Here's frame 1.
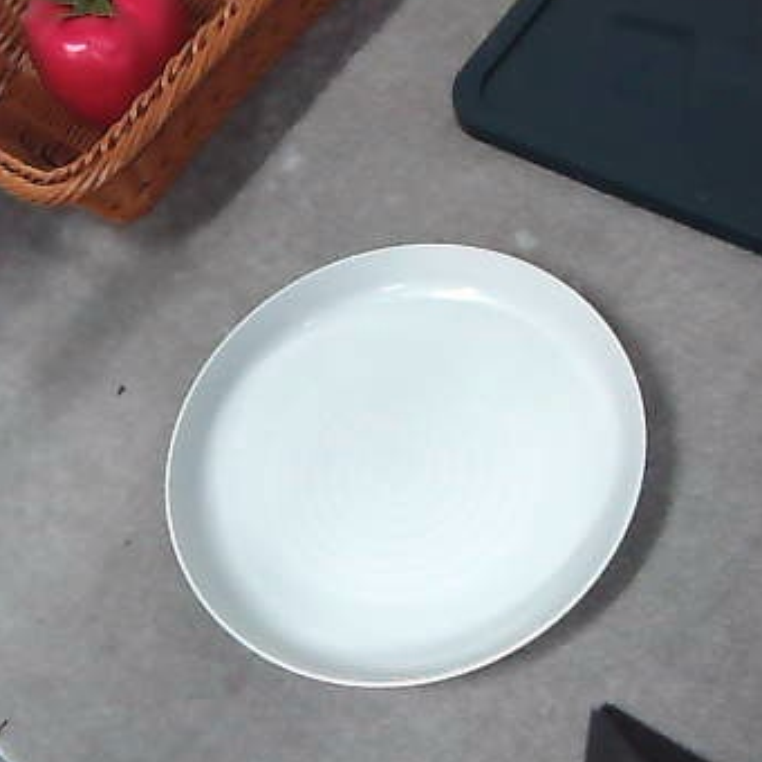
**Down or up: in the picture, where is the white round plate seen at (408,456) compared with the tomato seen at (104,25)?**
Down

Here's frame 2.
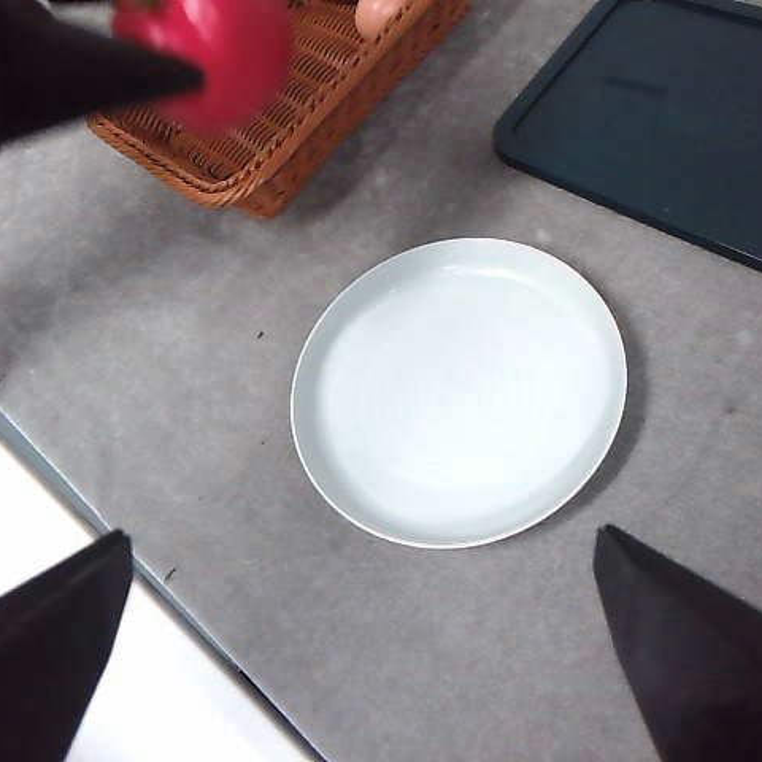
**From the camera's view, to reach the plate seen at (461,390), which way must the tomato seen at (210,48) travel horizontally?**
Right

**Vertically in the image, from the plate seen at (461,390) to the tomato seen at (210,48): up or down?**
Up

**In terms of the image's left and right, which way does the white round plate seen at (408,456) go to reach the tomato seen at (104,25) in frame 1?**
Left

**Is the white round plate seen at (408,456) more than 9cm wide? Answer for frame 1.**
Yes

